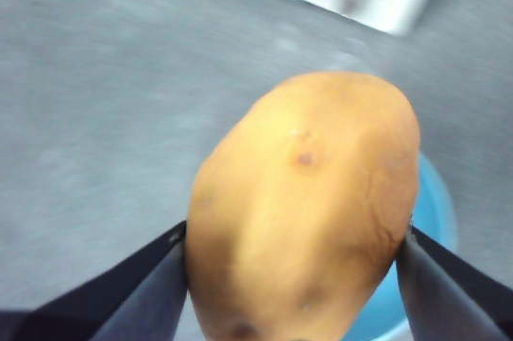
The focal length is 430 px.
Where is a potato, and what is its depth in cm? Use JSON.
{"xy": [303, 194], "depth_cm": 9.6}
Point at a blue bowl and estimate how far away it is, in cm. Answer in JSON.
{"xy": [367, 332], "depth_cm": 22.0}
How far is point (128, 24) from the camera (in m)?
0.31
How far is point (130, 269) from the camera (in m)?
0.10
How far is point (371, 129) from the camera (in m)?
0.10
